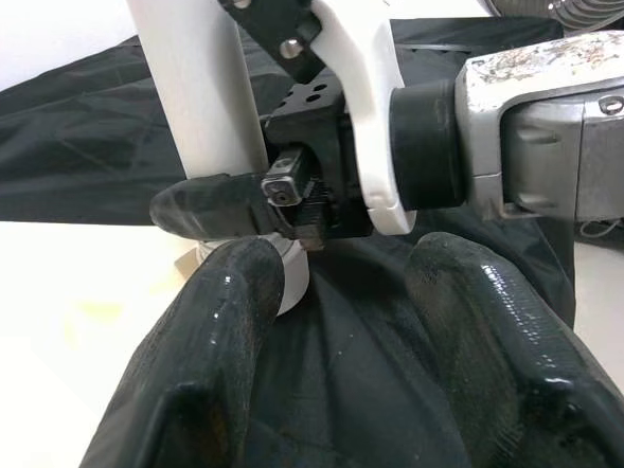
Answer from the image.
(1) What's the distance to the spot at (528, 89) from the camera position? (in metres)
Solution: About 0.113 m
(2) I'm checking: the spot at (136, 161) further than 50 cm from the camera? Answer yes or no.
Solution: No
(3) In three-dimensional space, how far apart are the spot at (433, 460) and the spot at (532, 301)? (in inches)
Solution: About 4.8 in
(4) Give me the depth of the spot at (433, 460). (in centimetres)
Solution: About 15.9 cm
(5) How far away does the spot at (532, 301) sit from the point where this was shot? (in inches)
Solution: About 2.5 in
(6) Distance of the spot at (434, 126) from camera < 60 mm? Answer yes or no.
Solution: No
